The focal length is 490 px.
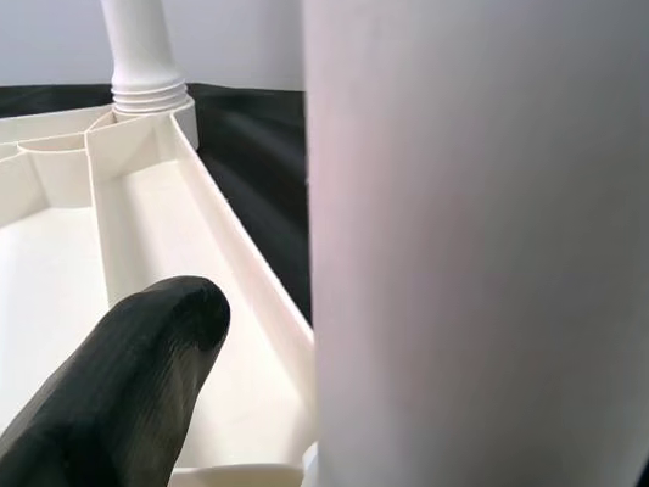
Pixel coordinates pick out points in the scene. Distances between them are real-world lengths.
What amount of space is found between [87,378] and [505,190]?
54 mm

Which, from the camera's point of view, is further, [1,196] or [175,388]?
[1,196]

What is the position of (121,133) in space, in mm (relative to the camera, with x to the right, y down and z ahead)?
(-141, -76, 341)

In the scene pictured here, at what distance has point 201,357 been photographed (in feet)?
0.27

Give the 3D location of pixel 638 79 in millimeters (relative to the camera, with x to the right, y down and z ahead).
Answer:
(26, -14, 40)

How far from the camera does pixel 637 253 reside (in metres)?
0.05

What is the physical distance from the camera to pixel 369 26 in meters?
0.05

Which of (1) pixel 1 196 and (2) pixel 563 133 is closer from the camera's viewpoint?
(2) pixel 563 133

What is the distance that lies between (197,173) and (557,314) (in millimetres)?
281

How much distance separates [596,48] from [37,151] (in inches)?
13.70

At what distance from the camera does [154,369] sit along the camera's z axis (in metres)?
0.07

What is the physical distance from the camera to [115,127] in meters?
0.34

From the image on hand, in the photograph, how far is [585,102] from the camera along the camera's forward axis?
1.66 inches

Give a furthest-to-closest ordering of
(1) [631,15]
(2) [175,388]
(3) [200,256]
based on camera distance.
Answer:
1. (3) [200,256]
2. (2) [175,388]
3. (1) [631,15]

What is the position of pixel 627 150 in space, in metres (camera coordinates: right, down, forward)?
(0.027, -0.008, 0.044)

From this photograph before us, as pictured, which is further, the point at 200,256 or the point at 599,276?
the point at 200,256

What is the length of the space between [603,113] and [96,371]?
63 millimetres

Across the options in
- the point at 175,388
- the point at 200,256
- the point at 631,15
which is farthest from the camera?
the point at 200,256

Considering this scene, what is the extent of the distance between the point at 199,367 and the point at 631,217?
0.07 metres

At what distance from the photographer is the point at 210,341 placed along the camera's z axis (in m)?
0.09

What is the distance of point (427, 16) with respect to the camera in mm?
44

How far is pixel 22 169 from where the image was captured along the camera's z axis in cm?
31.0
